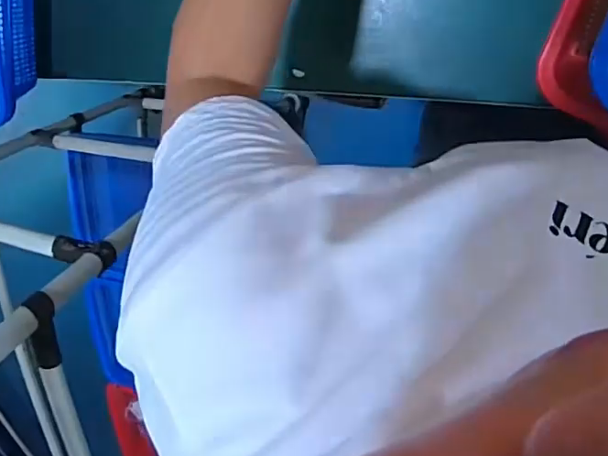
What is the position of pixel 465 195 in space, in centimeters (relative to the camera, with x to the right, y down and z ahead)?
(7.8, -1.5, 26.5)

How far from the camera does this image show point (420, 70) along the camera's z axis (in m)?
0.67

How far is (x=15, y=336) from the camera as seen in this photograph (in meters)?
0.50

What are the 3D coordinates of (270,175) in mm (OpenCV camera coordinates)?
(-16, -24, 266)

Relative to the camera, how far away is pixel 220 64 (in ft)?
1.37

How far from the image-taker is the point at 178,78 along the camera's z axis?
41.7cm

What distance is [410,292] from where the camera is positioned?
0.729 ft

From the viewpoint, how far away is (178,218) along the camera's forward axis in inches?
9.79

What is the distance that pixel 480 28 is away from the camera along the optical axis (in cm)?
63.4

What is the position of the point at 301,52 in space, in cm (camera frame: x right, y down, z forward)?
(-0.5, -21.7, 68.2)

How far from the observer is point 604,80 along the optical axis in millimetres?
388

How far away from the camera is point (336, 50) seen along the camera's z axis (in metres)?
0.68
